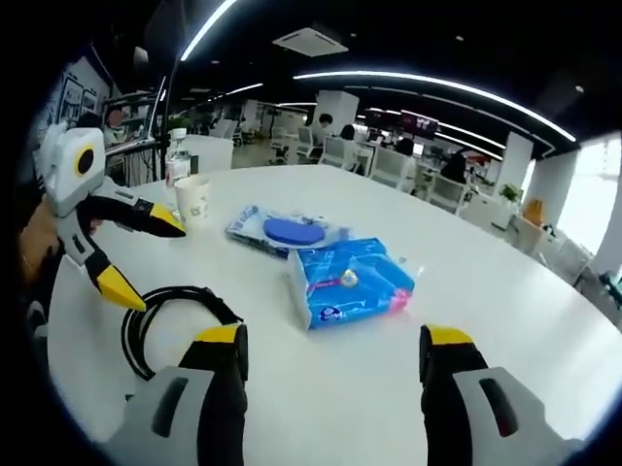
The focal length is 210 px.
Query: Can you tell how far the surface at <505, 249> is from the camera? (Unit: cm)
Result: It's 57.6 cm away.
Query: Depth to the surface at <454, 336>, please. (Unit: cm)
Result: 7.7 cm or so.
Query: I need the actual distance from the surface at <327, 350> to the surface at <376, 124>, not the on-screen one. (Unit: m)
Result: ~3.855 m
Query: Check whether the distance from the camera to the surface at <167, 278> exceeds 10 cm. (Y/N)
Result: Y.
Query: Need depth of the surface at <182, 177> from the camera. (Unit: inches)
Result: About 12.5 in.
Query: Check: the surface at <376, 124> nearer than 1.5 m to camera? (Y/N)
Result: N.
